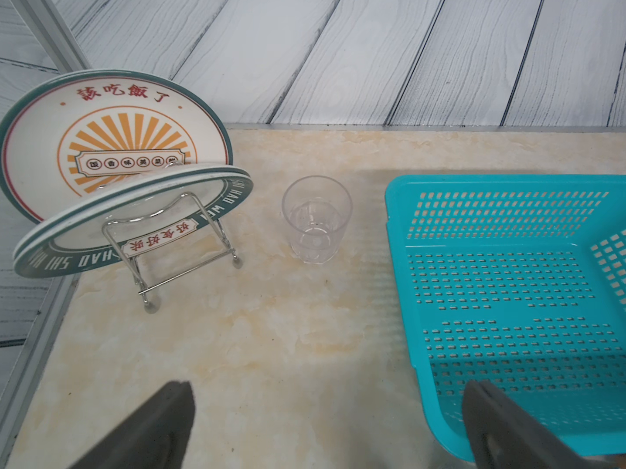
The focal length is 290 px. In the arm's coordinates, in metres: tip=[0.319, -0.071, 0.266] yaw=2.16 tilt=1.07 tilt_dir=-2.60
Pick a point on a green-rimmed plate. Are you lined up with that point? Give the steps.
Green-rimmed plate: pixel (98, 126)
Where the gripper would land if lowered straight down: (302, 420)
Offset right in the image ≈ -0.195 m
Offset up in the image ≈ 0.207 m
Image right, in the arm's axes = (cos(yaw), sin(yaw)) = (cos(2.16), sin(2.16)) = (-0.556, 0.831)
Image up, in the arm's axes = (-sin(yaw), cos(yaw)) = (-0.831, -0.556)
Move = offset right × image right + offset up × image up = -0.195 × (-0.556, 0.831) + 0.207 × (-0.831, -0.556) = (-0.064, -0.277) m
Target = tip + move = (0.319, -0.071) + (-0.064, -0.277) = (0.255, -0.348) m
Length of the move = √((-0.064)² + (-0.277)²) = 0.284 m
Lined up (within 0.02 m)? 0.284 ≥ 0.02, so no
